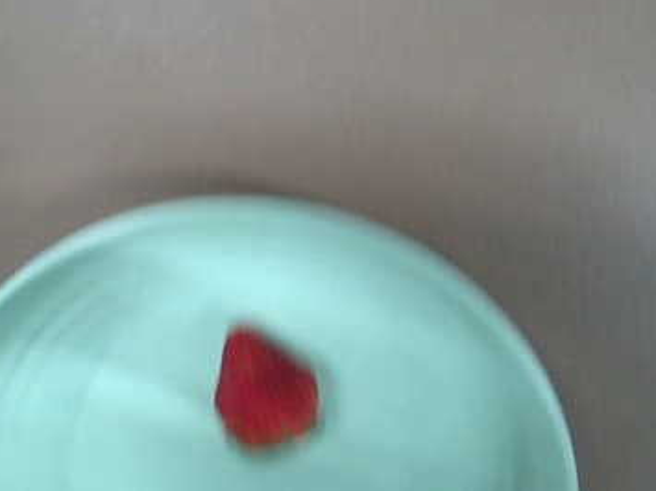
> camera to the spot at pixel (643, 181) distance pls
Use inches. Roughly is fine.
9 inches
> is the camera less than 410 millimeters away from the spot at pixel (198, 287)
Yes
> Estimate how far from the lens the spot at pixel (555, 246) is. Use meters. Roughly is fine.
0.22 meters
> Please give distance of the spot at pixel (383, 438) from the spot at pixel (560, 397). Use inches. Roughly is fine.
2 inches
